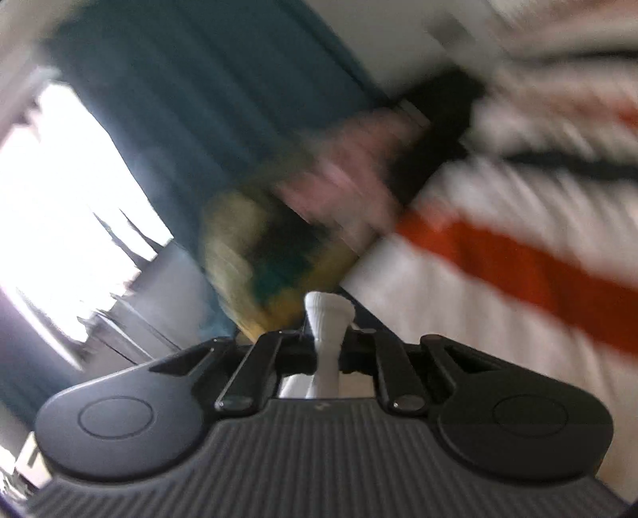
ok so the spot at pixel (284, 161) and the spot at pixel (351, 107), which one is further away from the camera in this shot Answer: The spot at pixel (351, 107).
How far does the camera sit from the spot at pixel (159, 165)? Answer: ~123 cm.
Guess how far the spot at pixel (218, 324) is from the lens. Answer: ~121 cm.
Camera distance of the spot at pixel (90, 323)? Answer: ~132 cm.
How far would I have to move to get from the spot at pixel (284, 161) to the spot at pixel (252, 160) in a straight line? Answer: ~24 cm.
